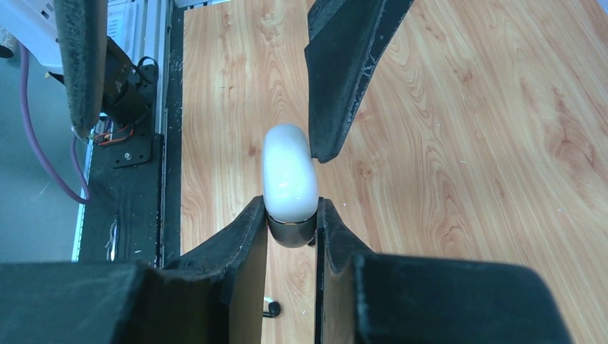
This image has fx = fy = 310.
Operator: I'm checking: pixel <227, 213> further than 1000 millimetres from the camera? (yes/no)
Robot: no
Operator: Estimate the camera's range to the white charging case at <289, 168>. No need to be exact.
Robot: ~122 millimetres
Operator: How far from pixel <463, 29> is the white charging case at <289, 168>? No need to be exact.
Robot: ~531 millimetres
Operator: From where the camera is, is pixel <344, 187> the more distant one compared to pixel <463, 29>? (yes/no)
Robot: no
Operator: Measure pixel <408, 131> to pixel <458, 53>, straight line. No need to be exact.
Robot: ~168 millimetres
